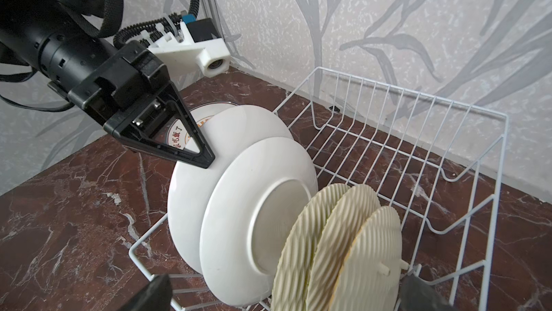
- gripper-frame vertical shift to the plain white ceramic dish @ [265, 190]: 2.4 inches down
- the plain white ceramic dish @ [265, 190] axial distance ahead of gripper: 5.8 inches
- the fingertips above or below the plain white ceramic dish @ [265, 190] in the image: below
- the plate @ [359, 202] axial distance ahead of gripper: 4.6 inches
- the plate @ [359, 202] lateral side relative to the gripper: right
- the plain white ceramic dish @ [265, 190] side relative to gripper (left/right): left
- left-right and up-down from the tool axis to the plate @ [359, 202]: 2.8 inches right, 2.0 inches down
